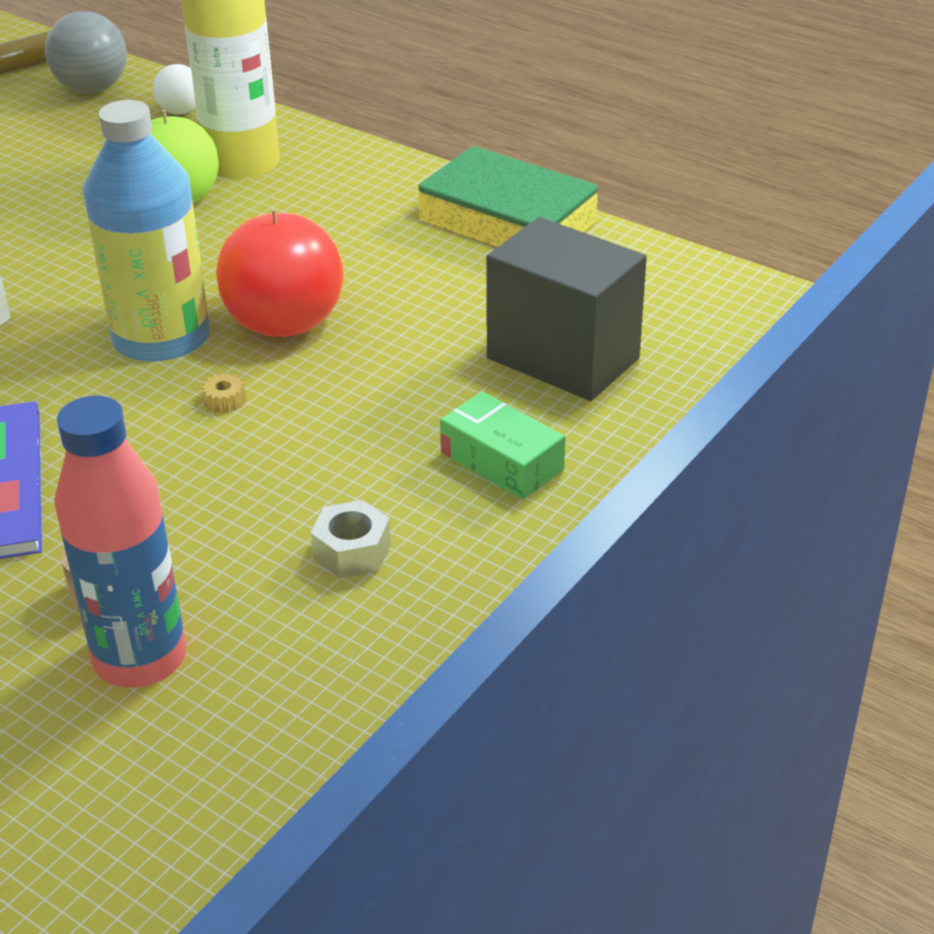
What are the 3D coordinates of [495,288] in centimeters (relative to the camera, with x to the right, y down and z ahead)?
(1.8, -11.2, 98.6)

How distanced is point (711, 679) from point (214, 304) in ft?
1.404

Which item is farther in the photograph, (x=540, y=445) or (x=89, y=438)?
(x=540, y=445)

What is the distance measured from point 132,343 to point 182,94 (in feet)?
1.102

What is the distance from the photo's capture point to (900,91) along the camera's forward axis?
3.108 meters

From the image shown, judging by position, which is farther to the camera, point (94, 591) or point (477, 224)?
point (477, 224)

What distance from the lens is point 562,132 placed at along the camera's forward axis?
2.996 metres

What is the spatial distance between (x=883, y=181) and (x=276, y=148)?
6.104 ft

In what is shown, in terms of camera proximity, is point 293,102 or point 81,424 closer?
point 81,424

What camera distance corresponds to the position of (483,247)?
113.4 cm

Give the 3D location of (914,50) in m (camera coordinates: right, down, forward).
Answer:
(0.927, -0.861, 3.252)

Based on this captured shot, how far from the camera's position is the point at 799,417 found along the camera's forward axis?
2.855 ft

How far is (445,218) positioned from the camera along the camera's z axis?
1.144m

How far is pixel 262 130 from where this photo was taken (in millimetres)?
1201

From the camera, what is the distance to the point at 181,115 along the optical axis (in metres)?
1.299

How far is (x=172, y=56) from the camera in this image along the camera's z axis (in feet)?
10.753

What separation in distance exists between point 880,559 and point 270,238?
0.511 metres
